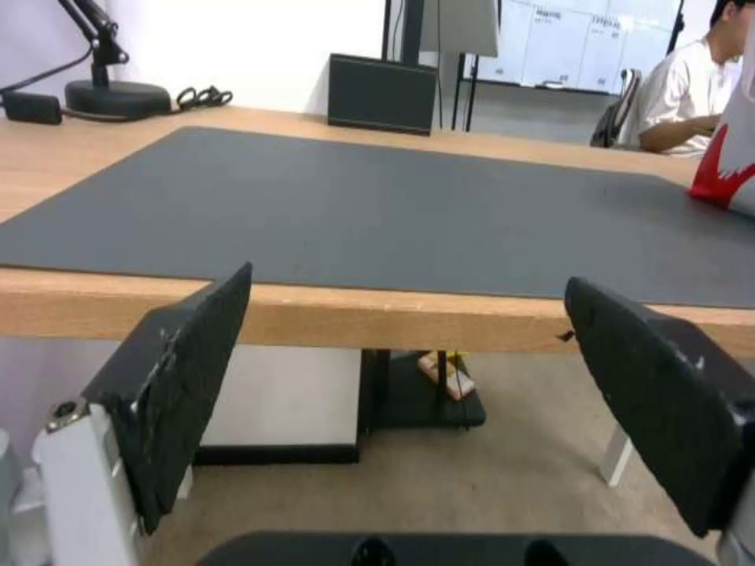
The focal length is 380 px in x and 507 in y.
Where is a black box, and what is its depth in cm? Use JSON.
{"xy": [376, 95], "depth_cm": 70.1}
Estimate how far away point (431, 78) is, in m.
0.707
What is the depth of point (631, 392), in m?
0.092
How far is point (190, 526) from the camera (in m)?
0.952
